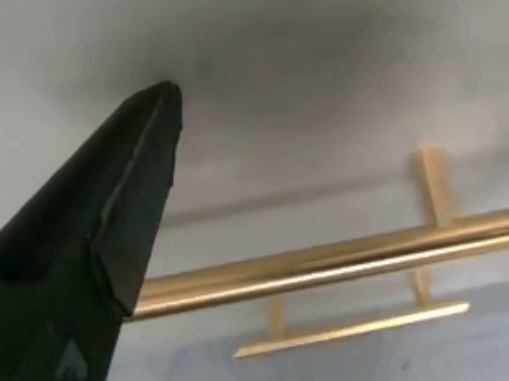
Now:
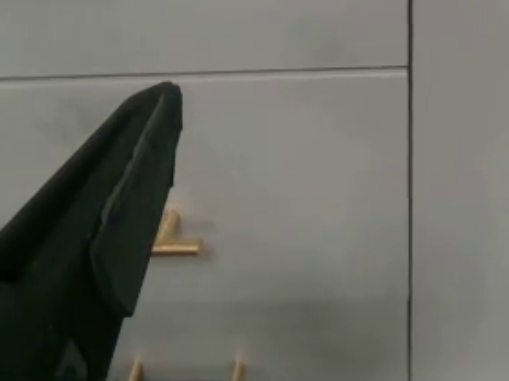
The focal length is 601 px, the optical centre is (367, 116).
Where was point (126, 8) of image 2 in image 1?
out of view
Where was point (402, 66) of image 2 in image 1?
out of view
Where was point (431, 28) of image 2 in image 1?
out of view
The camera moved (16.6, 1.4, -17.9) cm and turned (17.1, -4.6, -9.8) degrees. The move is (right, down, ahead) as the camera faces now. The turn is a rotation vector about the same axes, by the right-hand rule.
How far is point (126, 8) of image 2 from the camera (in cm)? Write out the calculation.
Match in image 1: out of view, so can't triangulate
Depth ≈ 28.7 cm
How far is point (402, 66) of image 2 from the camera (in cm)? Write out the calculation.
Match in image 1: out of view, so can't triangulate
Depth ≈ 32.1 cm
